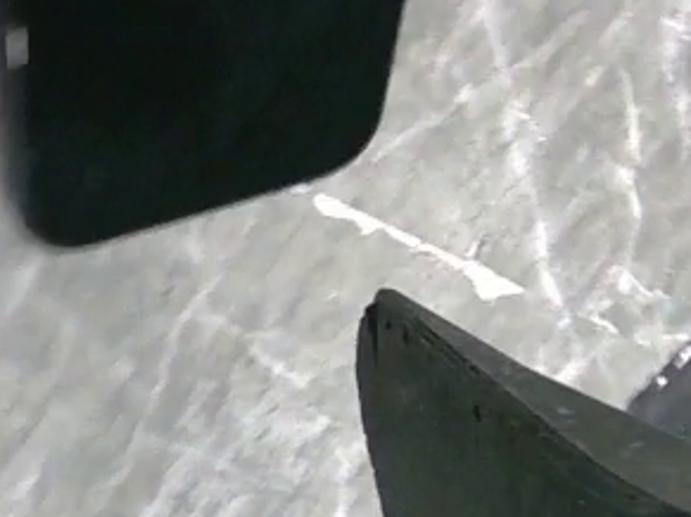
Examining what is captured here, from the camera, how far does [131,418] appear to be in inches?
8.64

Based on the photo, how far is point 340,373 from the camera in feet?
0.840

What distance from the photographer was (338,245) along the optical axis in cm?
22.3

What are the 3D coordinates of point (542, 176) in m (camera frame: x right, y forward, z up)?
(0.043, 0.251, 0.019)

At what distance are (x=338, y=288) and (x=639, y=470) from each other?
0.474ft

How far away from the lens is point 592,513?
0.087 metres

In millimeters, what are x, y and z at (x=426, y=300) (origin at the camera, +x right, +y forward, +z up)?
(18, 256, -9)

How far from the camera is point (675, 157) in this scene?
0.921 ft

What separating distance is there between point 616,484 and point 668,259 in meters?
0.238

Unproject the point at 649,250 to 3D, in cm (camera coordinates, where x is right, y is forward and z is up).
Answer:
(7.9, 30.5, 0.3)

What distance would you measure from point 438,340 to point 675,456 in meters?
0.033

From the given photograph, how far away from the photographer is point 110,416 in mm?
215

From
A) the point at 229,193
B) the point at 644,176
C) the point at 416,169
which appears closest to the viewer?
the point at 229,193

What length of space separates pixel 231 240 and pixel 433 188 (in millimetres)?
50

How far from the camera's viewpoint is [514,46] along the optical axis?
0.706 feet

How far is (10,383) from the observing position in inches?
7.50

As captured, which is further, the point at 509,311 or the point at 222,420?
the point at 509,311

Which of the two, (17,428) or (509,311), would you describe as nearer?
(17,428)

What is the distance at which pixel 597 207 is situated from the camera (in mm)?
274

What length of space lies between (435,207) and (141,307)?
72mm

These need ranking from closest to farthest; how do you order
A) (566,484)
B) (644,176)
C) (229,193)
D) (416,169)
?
(566,484) < (229,193) < (416,169) < (644,176)

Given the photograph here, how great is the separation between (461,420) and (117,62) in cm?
7.3

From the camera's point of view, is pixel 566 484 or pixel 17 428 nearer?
pixel 566 484
